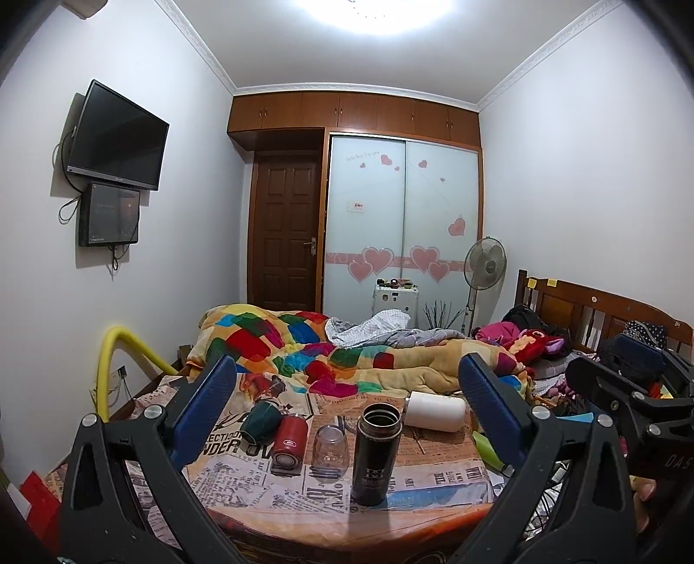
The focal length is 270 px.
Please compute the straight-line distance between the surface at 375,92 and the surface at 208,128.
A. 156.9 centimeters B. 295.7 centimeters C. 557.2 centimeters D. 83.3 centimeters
A. 156.9 centimeters
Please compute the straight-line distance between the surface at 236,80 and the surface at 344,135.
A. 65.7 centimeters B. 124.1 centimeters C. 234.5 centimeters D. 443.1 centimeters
B. 124.1 centimeters
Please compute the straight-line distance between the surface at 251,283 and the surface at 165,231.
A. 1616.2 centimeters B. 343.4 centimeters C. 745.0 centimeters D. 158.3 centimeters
D. 158.3 centimeters
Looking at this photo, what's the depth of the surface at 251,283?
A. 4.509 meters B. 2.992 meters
B. 2.992 meters
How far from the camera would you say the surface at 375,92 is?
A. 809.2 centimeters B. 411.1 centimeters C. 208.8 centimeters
C. 208.8 centimeters
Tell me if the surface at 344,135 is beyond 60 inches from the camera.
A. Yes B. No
A. Yes
